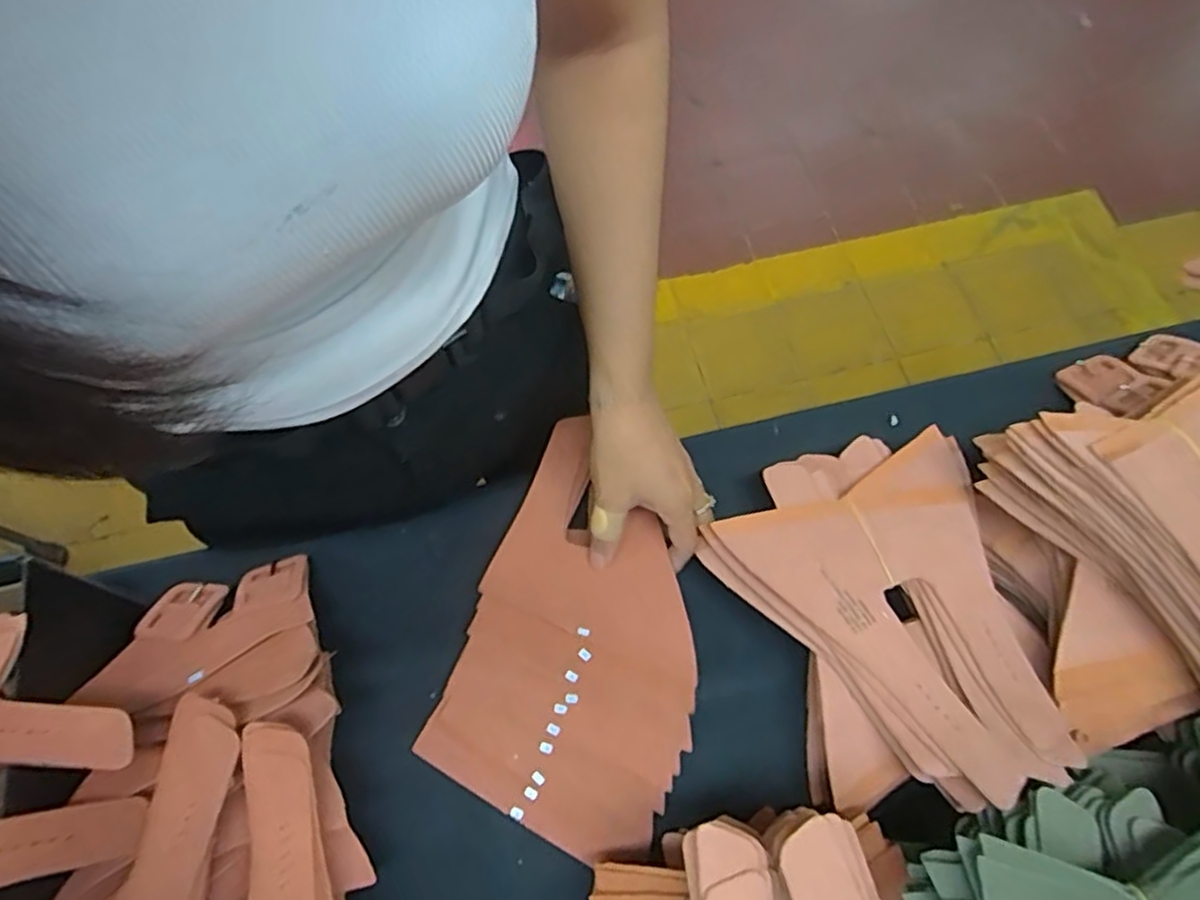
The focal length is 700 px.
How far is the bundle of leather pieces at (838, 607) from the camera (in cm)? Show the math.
Edges: (815, 455), (960, 811)
Physical size ≈ 24.6 cm
Size in pixels = sqrt((960 - 815)^2 + (811 - 455)^2) = 384 px
Depth = focal length * physical size / size in pixels = 700 * 24.6 / 384 = 44.8 cm
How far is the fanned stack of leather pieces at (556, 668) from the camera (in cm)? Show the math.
Edges: (584, 415), (433, 766)
Physical size ≈ 26.3 cm
Size in pixels = sqrt((584 - 433)^2 + (766 - 415)^2) = 382 px
Depth = focal length * physical size / size in pixels = 700 * 26.3 / 382 = 48.2 cm
